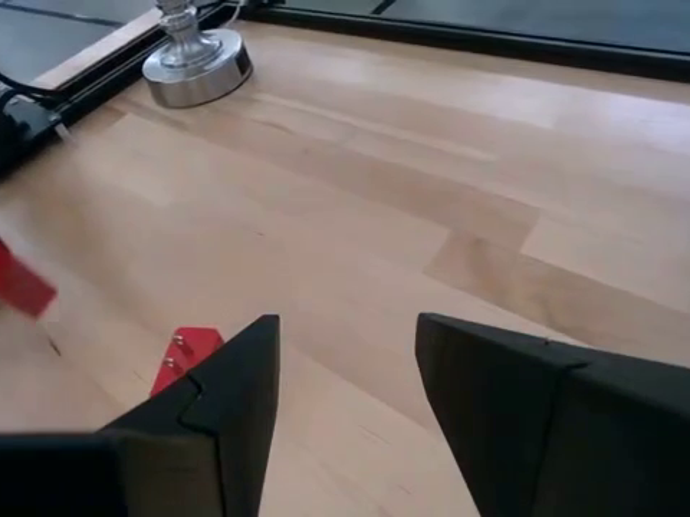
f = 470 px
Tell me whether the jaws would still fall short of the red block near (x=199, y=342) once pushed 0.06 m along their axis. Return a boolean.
True
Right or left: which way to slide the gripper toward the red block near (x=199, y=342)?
Left.
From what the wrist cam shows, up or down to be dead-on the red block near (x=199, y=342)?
Down.
